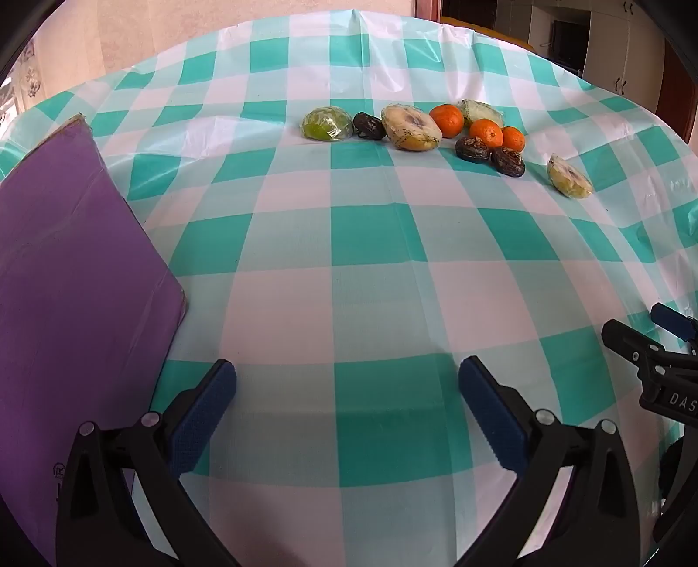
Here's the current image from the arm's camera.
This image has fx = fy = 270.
How far away does the spot at (506, 287) sit from the point where this was shot? Use a full sentence. The image puts the spot at (506, 287) at a depth of 14.3 centimeters.
Please give distance of the spot at (309, 238) from the spot at (468, 453). Use a full sentence. The distance from the spot at (309, 238) to the spot at (468, 453) is 14.8 centimeters.
Camera-wise, the spot at (473, 237) or the spot at (538, 138), which is closer? Use a full sentence. Out of the spot at (473, 237) and the spot at (538, 138), closest to the camera is the spot at (473, 237).
For this image, is the camera closer to the spot at (343, 249) or not, when compared with the spot at (468, 453)? No.
Between the spot at (506, 287) and the spot at (343, 89), what's the distance? Use a full sentence. The actual distance between the spot at (506, 287) and the spot at (343, 89) is close to 32.1 centimeters.
From this vantage point, how far off is the spot at (343, 89)? Use a full sentence. From the viewpoint of this photo, the spot at (343, 89) is 29.1 centimeters away.
Report the depth value at the spot at (309, 238). Use a full sentence. The camera's distance to the spot at (309, 238) comes out to 16.7 centimeters.
